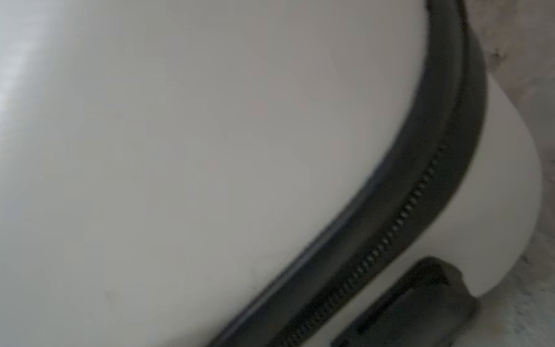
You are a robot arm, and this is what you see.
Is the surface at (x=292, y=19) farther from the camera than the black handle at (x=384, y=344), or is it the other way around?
The black handle at (x=384, y=344) is the more distant one.
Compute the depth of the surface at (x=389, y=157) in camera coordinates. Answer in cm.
9.9 centimetres or so.
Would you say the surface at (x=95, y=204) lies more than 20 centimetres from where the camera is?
No.
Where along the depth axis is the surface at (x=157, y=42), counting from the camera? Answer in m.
Depth: 0.076 metres.
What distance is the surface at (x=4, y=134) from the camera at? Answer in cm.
Depth: 7.4 centimetres.
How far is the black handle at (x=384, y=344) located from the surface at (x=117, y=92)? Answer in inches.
It comes to 4.1 inches.
